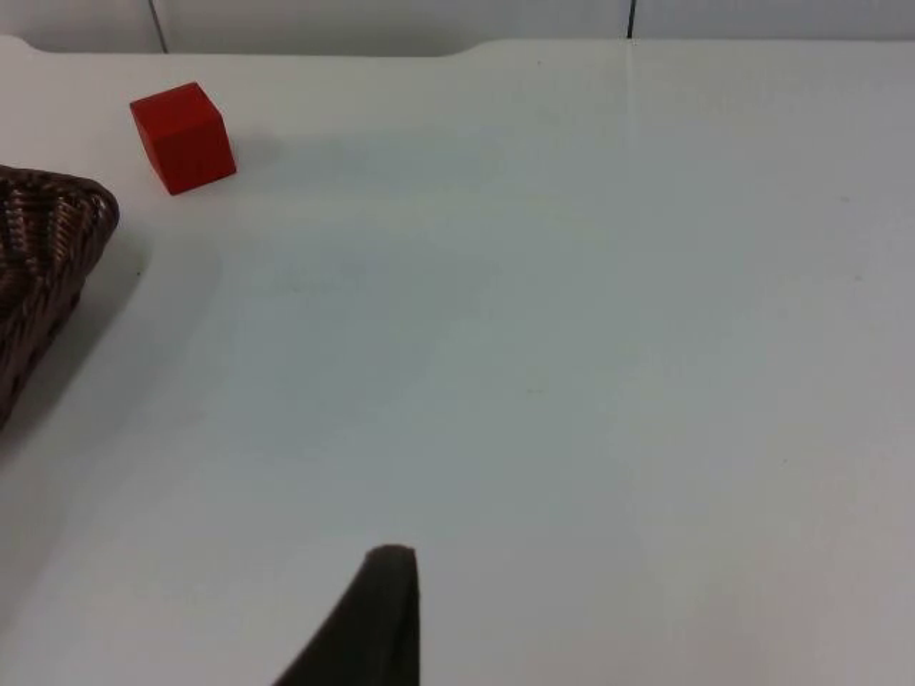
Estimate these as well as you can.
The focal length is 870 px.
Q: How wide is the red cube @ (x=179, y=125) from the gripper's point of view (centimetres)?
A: The red cube @ (x=179, y=125): about 5.3 centimetres.
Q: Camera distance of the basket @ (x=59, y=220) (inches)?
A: I'd say 20.5 inches.
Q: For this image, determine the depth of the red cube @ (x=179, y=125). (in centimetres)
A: The red cube @ (x=179, y=125) sits about 57.9 centimetres away.
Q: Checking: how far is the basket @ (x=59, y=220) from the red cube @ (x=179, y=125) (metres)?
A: I'd say 0.108 metres.
